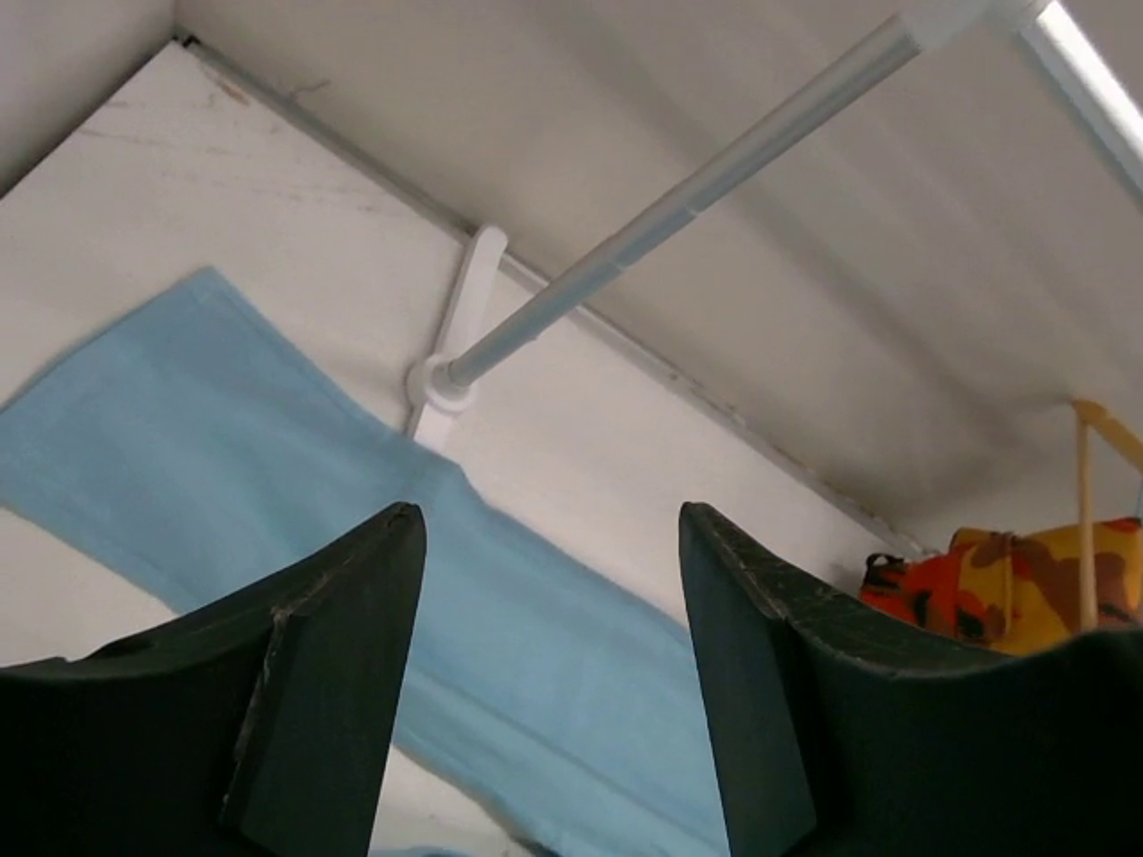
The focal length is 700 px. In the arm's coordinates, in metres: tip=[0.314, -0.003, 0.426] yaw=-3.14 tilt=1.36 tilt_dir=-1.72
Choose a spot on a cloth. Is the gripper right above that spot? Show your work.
Cloth: at (184, 447)
Going straight down, the gripper lands at: (218, 675)
Gap right in the image ≈ -0.052 m
Gap up in the image ≈ 0.151 m
Image right, in the arm's axes = (cos(yaw), sin(yaw)) = (cos(-3.14), sin(-3.14)) = (-1.000, -0.002)
Image up, in the arm's axes = (-sin(yaw), cos(yaw)) = (0.002, -1.000)
Move = gap right × image right + gap up × image up = -0.052 × (-1.000, -0.002) + 0.151 × (0.002, -1.000) = (0.052, -0.151) m
Target = tip + move = (0.314, -0.003) + (0.052, -0.151) = (0.366, -0.154) m
Length of the move = √(0.052² + (-0.151)²) = 0.160 m
Lined up (within 0.02 m)? 0.160 ≥ 0.02, so no
